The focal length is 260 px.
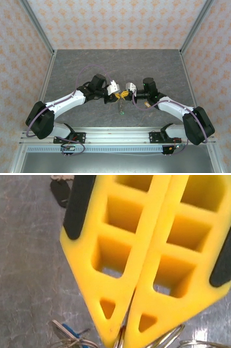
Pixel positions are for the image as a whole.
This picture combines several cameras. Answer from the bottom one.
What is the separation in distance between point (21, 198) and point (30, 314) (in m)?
0.15

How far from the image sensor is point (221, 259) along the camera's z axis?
0.07m

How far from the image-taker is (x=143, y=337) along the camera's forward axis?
7.7 cm

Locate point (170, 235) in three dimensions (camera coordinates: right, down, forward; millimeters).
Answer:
(17, -8, 83)

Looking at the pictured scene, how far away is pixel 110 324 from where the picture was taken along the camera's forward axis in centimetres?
7.7

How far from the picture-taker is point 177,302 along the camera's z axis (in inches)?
2.93

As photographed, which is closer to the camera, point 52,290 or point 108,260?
point 108,260

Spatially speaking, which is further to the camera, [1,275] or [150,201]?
[1,275]

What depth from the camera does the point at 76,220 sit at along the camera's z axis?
76 millimetres

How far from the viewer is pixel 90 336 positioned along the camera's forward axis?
0.24 meters

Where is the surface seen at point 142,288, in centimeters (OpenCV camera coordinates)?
(0.8, 0.8, 7.6)

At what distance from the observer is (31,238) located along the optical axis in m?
0.29

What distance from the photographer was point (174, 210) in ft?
0.23

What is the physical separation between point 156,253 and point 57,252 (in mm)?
223

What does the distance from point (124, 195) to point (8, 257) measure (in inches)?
9.14

